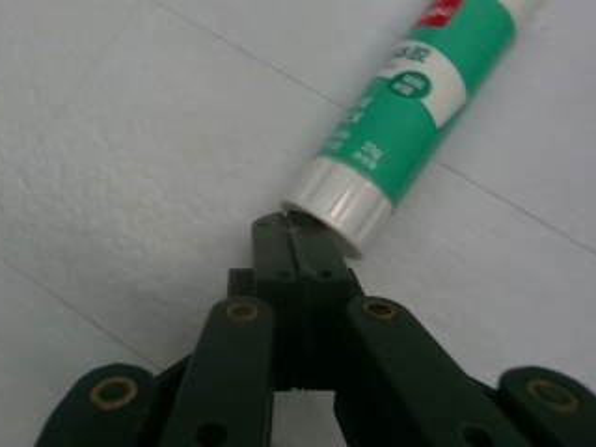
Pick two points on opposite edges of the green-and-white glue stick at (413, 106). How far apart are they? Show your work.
Actual span: about 2.4 cm
Endpoints: (374, 78), (445, 129)
Span in pixels = sqrt((445 - 374)^2 + (129 - 78)^2) = 87 px
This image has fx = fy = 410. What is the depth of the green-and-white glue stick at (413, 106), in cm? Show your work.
Distance = focal length * actual span / span in pixels = 410 * 2.4 / 87 = 11.3 cm
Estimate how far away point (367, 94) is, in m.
0.115
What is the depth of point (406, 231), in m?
0.118
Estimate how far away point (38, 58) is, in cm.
12.8
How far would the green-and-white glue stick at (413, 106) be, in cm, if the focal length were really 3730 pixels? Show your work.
Distance = focal length * actual span / span in pixels = 3730 * 2.4 / 87 = 102.9 cm
